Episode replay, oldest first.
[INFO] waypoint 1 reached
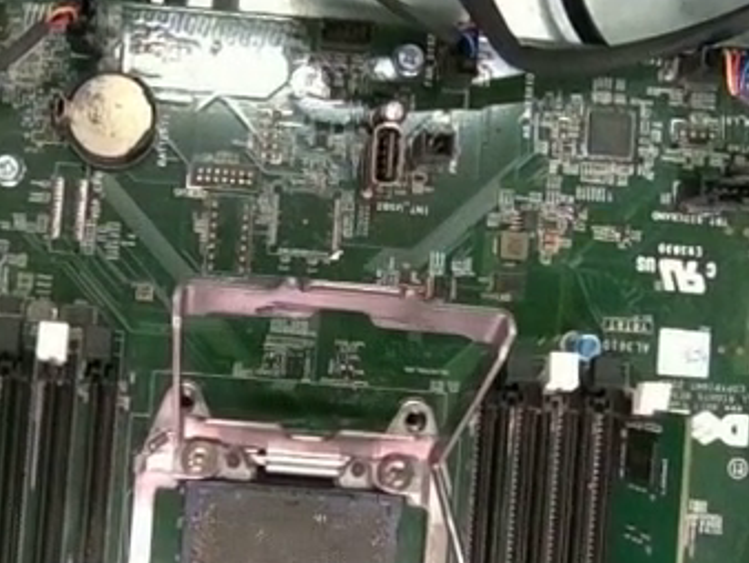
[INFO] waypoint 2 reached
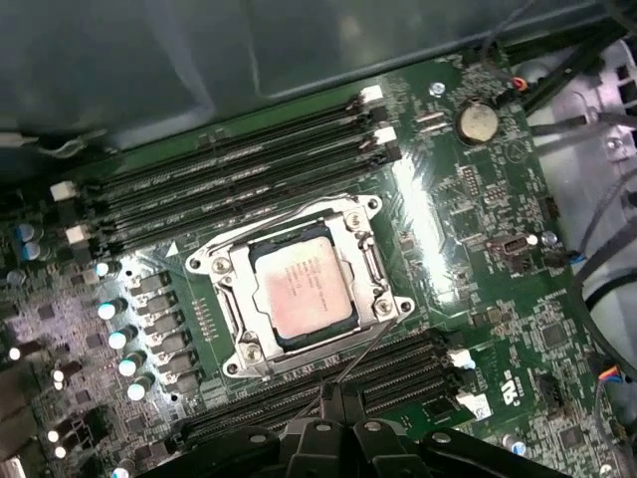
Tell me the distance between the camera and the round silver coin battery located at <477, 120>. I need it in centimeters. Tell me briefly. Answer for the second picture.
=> Somewhere near 20.5 centimeters.
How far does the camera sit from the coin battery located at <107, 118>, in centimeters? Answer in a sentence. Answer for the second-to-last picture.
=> That's 20.7 centimeters.
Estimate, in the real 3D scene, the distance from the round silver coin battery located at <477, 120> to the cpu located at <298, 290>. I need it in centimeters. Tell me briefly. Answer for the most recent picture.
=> Around 12.8 centimeters, point to point.
